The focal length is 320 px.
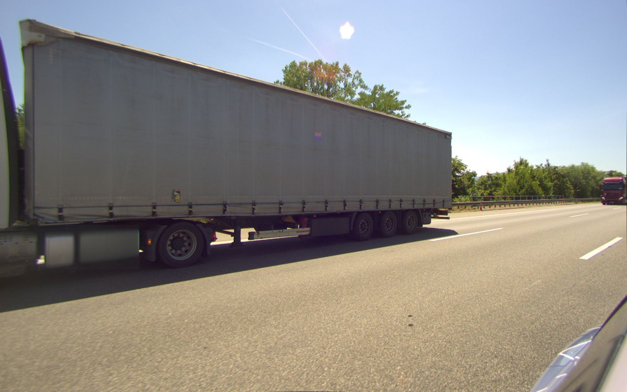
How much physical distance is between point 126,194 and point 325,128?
5231 millimetres

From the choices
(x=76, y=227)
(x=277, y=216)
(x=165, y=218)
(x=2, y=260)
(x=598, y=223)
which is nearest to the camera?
(x=2, y=260)

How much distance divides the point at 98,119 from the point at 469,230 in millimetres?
12236

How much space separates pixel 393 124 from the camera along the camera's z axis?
436 inches

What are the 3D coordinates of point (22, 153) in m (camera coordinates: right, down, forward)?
(-4.43, -0.58, 5.00)

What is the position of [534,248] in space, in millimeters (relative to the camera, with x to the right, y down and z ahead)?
(5988, 1430, 8638)

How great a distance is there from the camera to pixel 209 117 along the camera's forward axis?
6869 mm

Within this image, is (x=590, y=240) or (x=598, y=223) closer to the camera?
(x=590, y=240)

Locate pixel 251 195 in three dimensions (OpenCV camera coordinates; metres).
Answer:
(-1.34, 0.07, 7.45)

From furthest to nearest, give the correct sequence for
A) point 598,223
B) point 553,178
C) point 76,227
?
point 553,178
point 598,223
point 76,227

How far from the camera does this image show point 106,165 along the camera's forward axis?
5.66m

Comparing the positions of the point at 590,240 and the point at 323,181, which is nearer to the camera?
the point at 323,181

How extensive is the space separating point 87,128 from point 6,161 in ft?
3.84

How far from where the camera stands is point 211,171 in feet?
22.6

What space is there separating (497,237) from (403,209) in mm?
3067

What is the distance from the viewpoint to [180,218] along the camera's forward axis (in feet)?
26.4

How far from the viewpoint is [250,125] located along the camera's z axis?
296 inches

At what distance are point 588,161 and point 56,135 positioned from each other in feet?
334

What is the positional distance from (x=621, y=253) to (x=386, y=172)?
20.1 ft

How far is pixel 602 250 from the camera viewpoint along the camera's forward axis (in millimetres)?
8314

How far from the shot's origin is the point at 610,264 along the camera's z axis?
21.8ft

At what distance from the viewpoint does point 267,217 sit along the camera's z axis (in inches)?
332

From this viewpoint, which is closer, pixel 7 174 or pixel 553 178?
pixel 7 174
